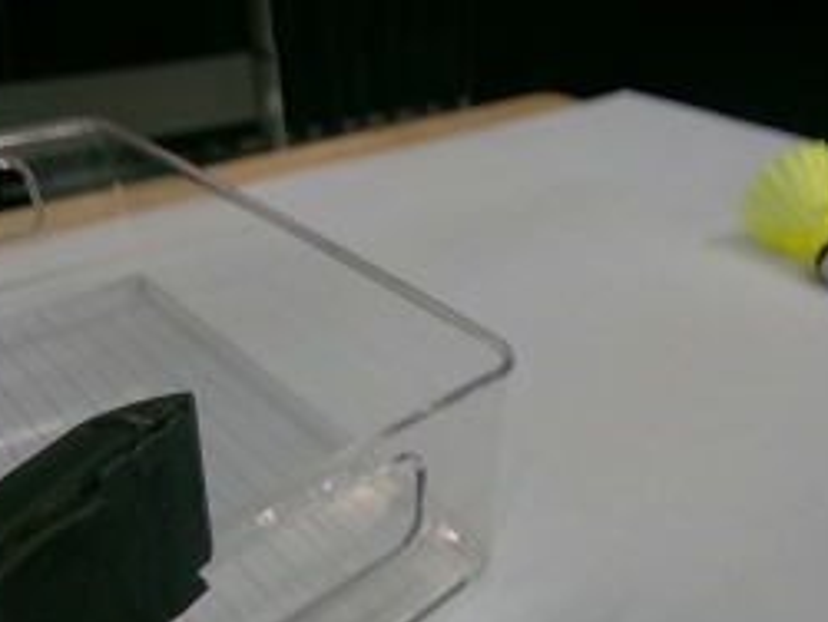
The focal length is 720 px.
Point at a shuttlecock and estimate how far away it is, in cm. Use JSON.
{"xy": [799, 216], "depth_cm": 40.4}
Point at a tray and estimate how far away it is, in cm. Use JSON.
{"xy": [81, 299], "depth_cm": 33.8}
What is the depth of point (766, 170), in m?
0.412
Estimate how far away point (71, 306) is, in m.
0.332
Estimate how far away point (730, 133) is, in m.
0.623
